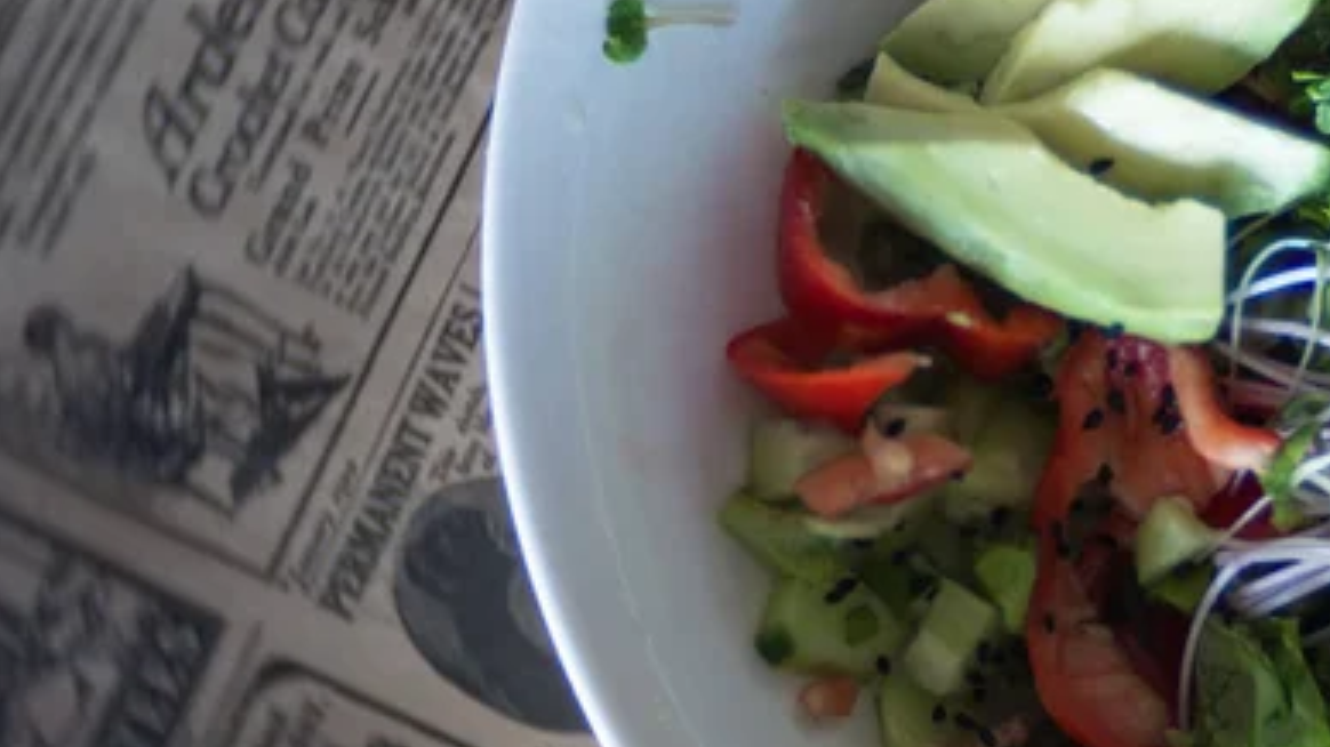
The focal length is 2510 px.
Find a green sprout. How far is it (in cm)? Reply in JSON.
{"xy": [646, 22], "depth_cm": 36.3}
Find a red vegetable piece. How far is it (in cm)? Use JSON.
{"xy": [896, 303], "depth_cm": 36.6}
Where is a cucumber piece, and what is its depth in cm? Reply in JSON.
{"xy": [827, 628], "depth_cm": 36.8}
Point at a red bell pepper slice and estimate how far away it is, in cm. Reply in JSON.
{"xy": [1074, 591], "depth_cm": 37.5}
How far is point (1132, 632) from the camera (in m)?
0.382
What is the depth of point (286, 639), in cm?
42.6
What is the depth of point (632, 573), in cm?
35.7
